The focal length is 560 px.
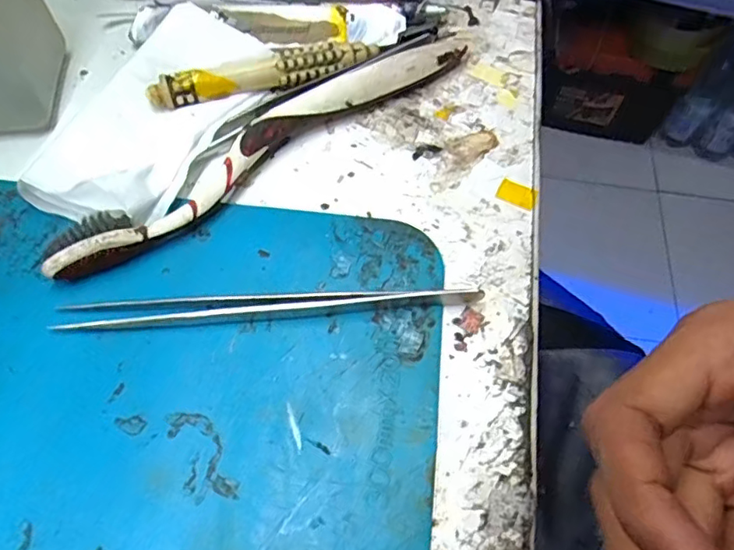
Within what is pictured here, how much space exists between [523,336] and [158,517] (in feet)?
0.382

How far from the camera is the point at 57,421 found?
15.8 centimetres

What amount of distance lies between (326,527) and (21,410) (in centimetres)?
9.4

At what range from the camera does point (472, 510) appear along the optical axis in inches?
5.84

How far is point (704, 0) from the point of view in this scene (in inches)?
37.51

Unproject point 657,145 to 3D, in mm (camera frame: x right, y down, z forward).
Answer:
(710, -317, 1358)

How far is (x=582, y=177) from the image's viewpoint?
1.329m

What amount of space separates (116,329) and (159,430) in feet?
0.116

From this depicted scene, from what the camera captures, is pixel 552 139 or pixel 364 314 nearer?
pixel 364 314

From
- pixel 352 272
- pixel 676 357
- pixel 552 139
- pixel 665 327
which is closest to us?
pixel 676 357

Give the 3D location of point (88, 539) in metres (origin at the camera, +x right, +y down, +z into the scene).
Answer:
(-0.072, 0.068, 0.143)

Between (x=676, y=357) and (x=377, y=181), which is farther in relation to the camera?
(x=377, y=181)

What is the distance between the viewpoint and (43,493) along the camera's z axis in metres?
0.148

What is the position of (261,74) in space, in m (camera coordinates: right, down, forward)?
(-0.042, -0.079, 0.220)

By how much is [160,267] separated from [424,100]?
12.3 cm

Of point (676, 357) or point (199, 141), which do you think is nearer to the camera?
point (676, 357)

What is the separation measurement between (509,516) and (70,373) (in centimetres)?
13.2

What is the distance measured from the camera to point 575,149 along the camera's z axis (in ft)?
4.547

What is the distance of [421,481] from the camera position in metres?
0.151

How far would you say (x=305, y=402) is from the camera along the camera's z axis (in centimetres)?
16.2

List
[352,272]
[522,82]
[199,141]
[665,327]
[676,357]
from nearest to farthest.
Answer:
[676,357], [352,272], [199,141], [522,82], [665,327]

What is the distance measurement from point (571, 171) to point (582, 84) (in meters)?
0.199

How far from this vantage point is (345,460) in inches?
6.04
